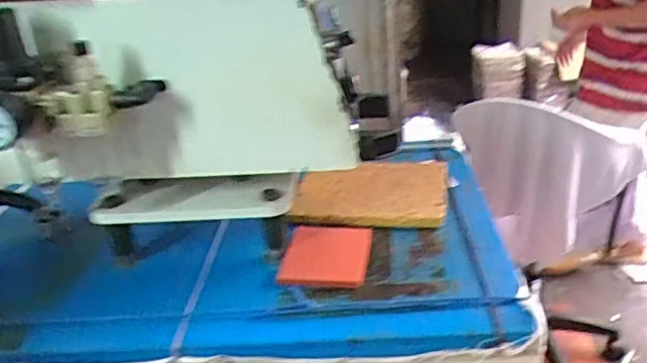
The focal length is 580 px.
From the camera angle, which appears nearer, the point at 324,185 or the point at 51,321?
the point at 51,321

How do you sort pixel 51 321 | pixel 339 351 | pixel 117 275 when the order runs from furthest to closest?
pixel 117 275 > pixel 51 321 > pixel 339 351

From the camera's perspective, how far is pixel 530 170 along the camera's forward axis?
4.176 ft

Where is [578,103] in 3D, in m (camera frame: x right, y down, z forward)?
(0.773, -0.238, 1.726)

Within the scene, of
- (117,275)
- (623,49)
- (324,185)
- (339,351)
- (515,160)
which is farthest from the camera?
(623,49)

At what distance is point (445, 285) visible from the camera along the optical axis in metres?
0.51

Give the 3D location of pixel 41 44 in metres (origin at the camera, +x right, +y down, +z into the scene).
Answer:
(-0.227, -0.110, 0.480)

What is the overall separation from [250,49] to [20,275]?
32.0 cm

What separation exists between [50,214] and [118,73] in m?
0.21

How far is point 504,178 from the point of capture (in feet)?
4.23

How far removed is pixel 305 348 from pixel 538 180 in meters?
0.97

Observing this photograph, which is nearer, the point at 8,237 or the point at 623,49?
the point at 8,237

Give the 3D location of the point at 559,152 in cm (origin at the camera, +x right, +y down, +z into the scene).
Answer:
(51.7, -6.4, 124.4)

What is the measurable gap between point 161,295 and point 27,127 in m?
0.18

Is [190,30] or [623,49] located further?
[623,49]

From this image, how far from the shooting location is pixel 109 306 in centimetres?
52.2

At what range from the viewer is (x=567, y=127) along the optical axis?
1208mm

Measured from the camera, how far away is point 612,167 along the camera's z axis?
125.3 centimetres

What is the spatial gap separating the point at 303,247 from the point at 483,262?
0.17m

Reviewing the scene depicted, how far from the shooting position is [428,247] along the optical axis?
1.859 feet

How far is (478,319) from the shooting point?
0.47 meters

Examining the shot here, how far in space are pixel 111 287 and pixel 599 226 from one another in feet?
3.72

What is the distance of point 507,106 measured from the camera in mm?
1218
